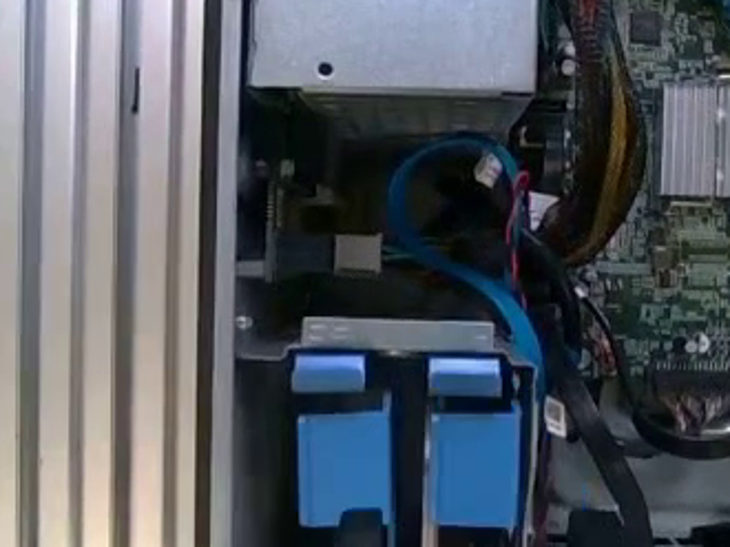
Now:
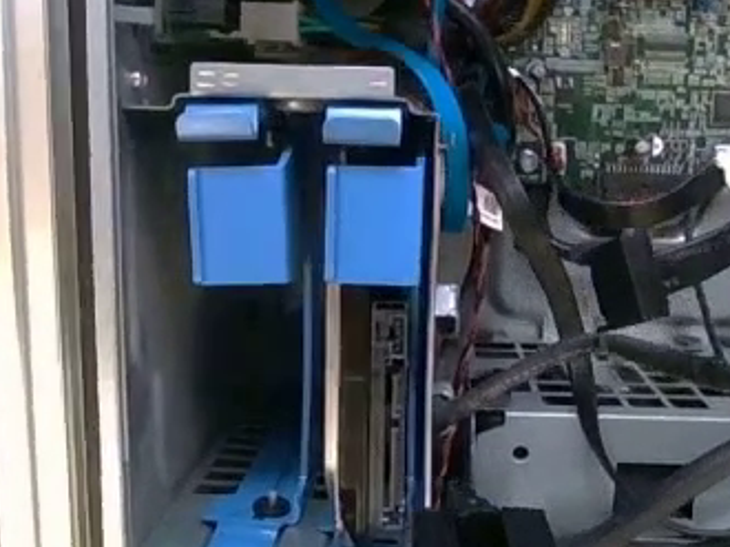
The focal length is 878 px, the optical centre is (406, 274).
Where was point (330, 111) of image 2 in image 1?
[432, 363]
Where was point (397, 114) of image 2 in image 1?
[495, 364]
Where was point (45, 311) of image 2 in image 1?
[99, 498]
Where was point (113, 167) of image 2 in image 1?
[229, 416]
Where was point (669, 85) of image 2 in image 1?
[713, 286]
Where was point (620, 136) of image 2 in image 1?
[668, 334]
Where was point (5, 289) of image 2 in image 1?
[61, 476]
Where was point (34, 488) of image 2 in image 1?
out of view
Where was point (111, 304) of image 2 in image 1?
out of view
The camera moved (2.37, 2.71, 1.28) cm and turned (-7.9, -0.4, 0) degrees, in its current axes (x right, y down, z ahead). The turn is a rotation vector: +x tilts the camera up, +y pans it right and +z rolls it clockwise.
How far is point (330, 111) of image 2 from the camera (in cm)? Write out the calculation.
In image 1: (432, 363)
Lens distortion: small
Without the rotation = (432, 363) rotated by (7.9, 0.4, 0) degrees = (438, 242)
Shift in y = 242 − 111 = 131 px
Pixels from centre = 242 − 274 = -32 px
Depth = (focal length × move down − pixels from centre × move ahead) / shift = (878 × 2.71 − (-32) × 1.28) / 131 = (2379.38 − (-40.96)) / 131 = 2420.34 / 131 = 18.5 cm
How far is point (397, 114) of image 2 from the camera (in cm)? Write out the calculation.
In image 1: (495, 364)
Lens distortion: small
Without the rotation = (495, 364) rotated by (7.9, 0.4, 0) degrees = (501, 243)
Shift in y = 243 − 114 = 129 px
Pixels from centre = 243 − 274 = -31 px
Depth = (focal length × move down − pixels from centre × move ahead) / shift = (878 × 2.71 − (-31) × 1.28) / 129 = (2379.38 − (-39.68)) / 129 = 2419.06 / 129 = 18.8 cm
